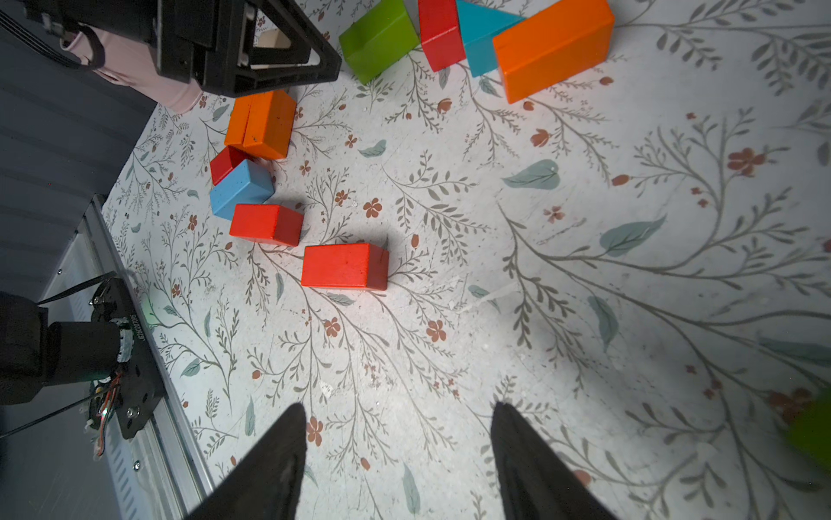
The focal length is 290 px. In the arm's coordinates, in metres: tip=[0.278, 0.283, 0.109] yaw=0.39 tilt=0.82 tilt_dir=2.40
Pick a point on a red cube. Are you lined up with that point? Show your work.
Red cube: at (226, 161)
Going straight down, the gripper lands at: (470, 382)
Error right in the picture ≈ -0.226 m
Error up in the picture ≈ 0.182 m
Picture right, in the arm's axes = (cos(yaw), sin(yaw)) = (cos(0.39), sin(0.39)) = (0.925, 0.380)
Picture up, in the arm's axes = (-sin(yaw), cos(yaw)) = (-0.380, 0.925)
Move = error right · picture right + error up · picture up = -0.226 · (0.925, 0.380) + 0.182 · (-0.380, 0.925) = (-0.278, 0.082) m
Target = tip + move = (0.278, 0.283) + (-0.278, 0.082) = (0.000, 0.365) m
Length of the move = √((-0.278)² + 0.082²) = 0.290 m
Lined up (within 0.02 m)? 0.290 ≥ 0.02, so no
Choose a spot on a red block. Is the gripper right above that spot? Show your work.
Red block: at (344, 266)
Going straight down, the gripper lands at: (470, 382)
Error right in the picture ≈ -0.077 m
Error up in the picture ≈ 0.070 m
Picture right, in the arm's axes = (cos(yaw), sin(yaw)) = (cos(0.39), sin(0.39)) = (0.925, 0.380)
Picture up, in the arm's axes = (-sin(yaw), cos(yaw)) = (-0.380, 0.925)
Move = error right · picture right + error up · picture up = -0.077 · (0.925, 0.380) + 0.070 · (-0.380, 0.925) = (-0.098, 0.035) m
Target = tip + move = (0.278, 0.283) + (-0.098, 0.035) = (0.180, 0.318) m
Length of the move = √((-0.098)² + 0.035²) = 0.104 m
Lined up (within 0.02 m)? 0.104 ≥ 0.02, so no
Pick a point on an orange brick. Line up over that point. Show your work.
Orange brick: at (269, 120)
Going straight down, the gripper lands at: (470, 382)
Error right in the picture ≈ -0.172 m
Error up in the picture ≈ 0.210 m
Picture right, in the arm's axes = (cos(yaw), sin(yaw)) = (cos(0.39), sin(0.39)) = (0.925, 0.380)
Picture up, in the arm's axes = (-sin(yaw), cos(yaw)) = (-0.380, 0.925)
Move = error right · picture right + error up · picture up = -0.172 · (0.925, 0.380) + 0.210 · (-0.380, 0.925) = (-0.239, 0.129) m
Target = tip + move = (0.278, 0.283) + (-0.239, 0.129) = (0.039, 0.412) m
Length of the move = √((-0.239)² + 0.129²) = 0.272 m
Lined up already (within 0.02 m)? 0.272 ≥ 0.02, so no
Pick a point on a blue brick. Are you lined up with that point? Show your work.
Blue brick: at (246, 186)
Going straight down, the gripper lands at: (470, 382)
Error right in the picture ≈ -0.195 m
Error up in the picture ≈ 0.152 m
Picture right, in the arm's axes = (cos(yaw), sin(yaw)) = (cos(0.39), sin(0.39)) = (0.925, 0.380)
Picture up, in the arm's axes = (-sin(yaw), cos(yaw)) = (-0.380, 0.925)
Move = error right · picture right + error up · picture up = -0.195 · (0.925, 0.380) + 0.152 · (-0.380, 0.925) = (-0.238, 0.067) m
Target = tip + move = (0.278, 0.283) + (-0.238, 0.067) = (0.040, 0.350) m
Length of the move = √((-0.238)² + 0.067²) = 0.247 m
Lined up (within 0.02 m)? 0.247 ≥ 0.02, so no
